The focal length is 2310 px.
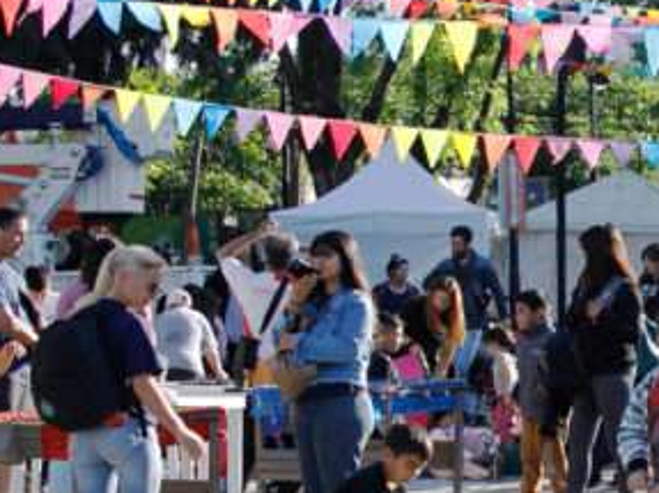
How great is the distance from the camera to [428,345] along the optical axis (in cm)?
1747

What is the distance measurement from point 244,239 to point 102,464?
8.15 meters

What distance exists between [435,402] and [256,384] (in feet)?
5.10

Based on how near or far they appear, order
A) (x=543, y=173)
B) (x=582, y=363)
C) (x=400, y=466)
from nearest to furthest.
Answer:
(x=400, y=466) → (x=582, y=363) → (x=543, y=173)

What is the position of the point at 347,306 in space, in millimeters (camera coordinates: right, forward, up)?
(81, 10183, -263)

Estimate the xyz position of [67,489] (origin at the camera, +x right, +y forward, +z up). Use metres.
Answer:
(-1.53, 13.60, -1.43)

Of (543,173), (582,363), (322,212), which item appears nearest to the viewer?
(582,363)

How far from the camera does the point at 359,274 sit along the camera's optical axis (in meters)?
10.2

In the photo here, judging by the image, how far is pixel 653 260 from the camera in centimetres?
1700

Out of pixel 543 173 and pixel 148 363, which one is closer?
pixel 148 363

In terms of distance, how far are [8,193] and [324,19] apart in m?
11.2

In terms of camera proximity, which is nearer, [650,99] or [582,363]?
[582,363]

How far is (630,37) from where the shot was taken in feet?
51.8

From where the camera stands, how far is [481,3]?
64.1 ft

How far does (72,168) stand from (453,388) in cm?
1336

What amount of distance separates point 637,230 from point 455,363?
12.2m

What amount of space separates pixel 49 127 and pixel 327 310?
673 inches

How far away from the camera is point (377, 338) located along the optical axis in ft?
48.5

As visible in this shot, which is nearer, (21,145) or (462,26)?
(462,26)

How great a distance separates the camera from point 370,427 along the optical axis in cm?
1037

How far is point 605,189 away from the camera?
31.0 metres

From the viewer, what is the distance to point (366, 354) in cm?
1029

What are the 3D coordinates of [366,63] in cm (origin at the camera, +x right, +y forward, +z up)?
(70, 4370, 348)
